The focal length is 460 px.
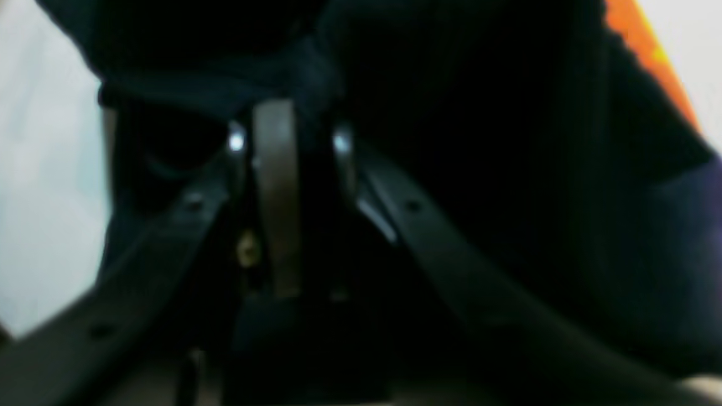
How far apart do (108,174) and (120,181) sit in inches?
0.43

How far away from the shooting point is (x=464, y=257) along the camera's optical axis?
0.073 meters

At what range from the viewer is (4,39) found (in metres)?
0.232

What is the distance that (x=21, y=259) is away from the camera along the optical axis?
19.4cm

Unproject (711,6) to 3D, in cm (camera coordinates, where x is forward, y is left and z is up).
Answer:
(21.9, -15.7, 8.9)

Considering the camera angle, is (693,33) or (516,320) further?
(693,33)

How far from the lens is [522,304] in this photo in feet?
0.215

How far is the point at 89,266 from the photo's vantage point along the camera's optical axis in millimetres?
192

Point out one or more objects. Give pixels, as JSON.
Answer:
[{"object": "black cloth", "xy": [458, 76]}]

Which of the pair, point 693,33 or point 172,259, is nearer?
point 172,259

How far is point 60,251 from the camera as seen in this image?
0.195 meters

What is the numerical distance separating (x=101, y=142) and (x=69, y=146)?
1.7cm

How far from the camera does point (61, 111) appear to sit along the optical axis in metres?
0.216

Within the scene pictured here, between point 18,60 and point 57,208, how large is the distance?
3.80 inches

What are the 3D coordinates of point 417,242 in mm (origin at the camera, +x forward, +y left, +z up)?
(75, -8, -6)

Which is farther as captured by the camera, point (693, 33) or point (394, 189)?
point (693, 33)

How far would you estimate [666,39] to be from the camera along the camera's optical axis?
21.5 cm

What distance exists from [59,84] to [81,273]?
4.10 inches
